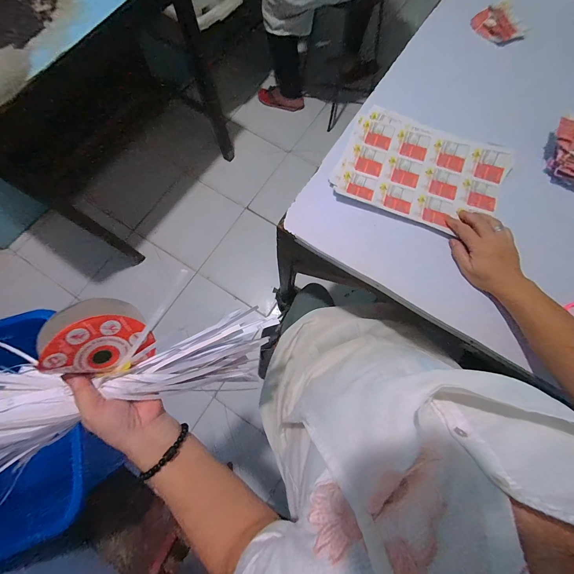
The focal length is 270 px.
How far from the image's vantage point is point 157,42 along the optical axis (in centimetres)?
108.8

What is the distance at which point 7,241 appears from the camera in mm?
1313

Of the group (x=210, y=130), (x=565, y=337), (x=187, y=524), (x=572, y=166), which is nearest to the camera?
(x=187, y=524)

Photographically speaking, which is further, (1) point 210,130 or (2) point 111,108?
(1) point 210,130

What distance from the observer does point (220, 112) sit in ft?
4.34

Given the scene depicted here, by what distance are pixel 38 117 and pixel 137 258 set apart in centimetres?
61.5

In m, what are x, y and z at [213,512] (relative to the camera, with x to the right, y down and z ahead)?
(-0.087, 0.266, 0.317)

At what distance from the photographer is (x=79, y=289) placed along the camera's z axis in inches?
51.34

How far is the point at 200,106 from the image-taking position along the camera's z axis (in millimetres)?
1278

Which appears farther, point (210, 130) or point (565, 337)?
point (210, 130)

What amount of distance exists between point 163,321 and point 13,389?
956 millimetres

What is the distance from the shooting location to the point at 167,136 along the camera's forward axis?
4.249 ft

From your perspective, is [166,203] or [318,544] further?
[166,203]

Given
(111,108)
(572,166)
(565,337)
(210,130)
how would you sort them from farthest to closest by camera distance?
(210,130)
(111,108)
(572,166)
(565,337)

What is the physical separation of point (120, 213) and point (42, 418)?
4.118 ft

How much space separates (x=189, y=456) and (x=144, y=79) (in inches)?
57.21

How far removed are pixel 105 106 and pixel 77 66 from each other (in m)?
0.14

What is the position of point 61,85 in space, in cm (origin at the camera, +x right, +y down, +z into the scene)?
(-85.5, -76.4, 101.5)

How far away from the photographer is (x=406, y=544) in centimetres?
16.5

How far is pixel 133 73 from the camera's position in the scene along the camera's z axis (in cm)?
111.4

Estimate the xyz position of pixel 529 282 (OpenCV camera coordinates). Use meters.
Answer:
(0.377, -0.006, 0.417)

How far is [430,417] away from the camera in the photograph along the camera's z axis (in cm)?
24.8

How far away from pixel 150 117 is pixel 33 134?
1.465ft
